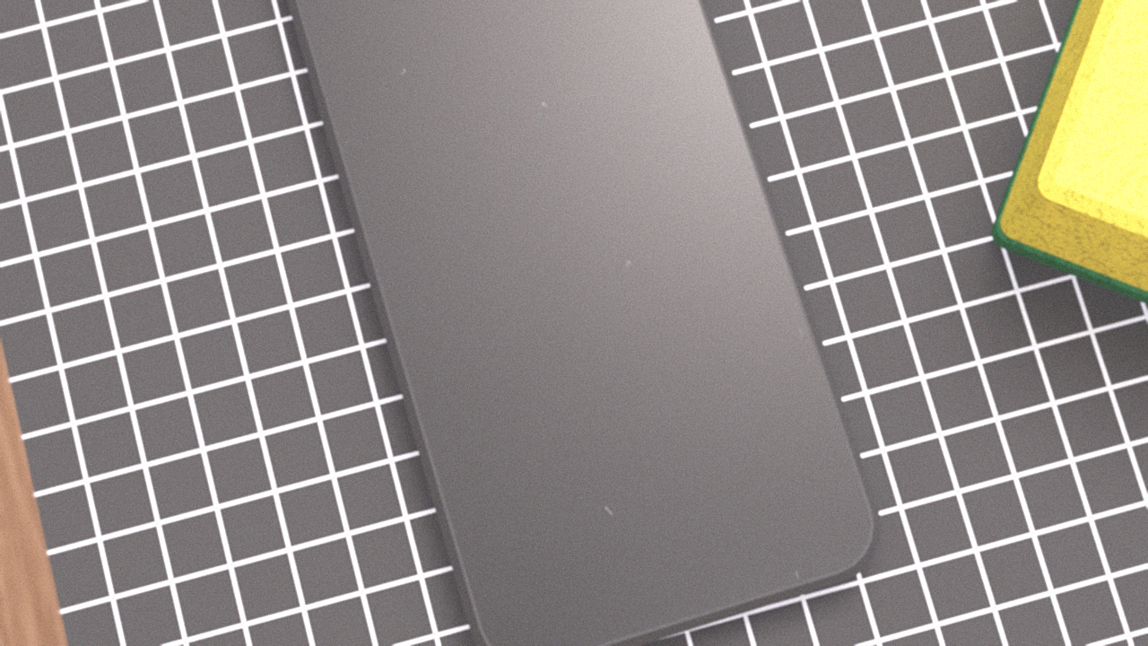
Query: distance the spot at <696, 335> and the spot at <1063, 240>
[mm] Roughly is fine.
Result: That's roughly 61 millimetres.
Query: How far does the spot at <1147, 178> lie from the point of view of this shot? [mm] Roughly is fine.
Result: About 283 millimetres.
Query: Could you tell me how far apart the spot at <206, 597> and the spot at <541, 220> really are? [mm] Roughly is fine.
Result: Close to 82 millimetres.
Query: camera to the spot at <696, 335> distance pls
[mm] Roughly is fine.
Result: 306 millimetres, roughly.
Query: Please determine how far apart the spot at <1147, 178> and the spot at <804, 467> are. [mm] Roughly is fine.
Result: My estimate is 70 millimetres.
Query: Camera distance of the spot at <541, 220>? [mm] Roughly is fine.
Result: Maybe 309 millimetres.
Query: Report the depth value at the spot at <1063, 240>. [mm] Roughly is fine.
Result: The camera is 300 millimetres from the spot at <1063, 240>.
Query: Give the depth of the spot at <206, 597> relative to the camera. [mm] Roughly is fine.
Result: Looks like 306 millimetres.
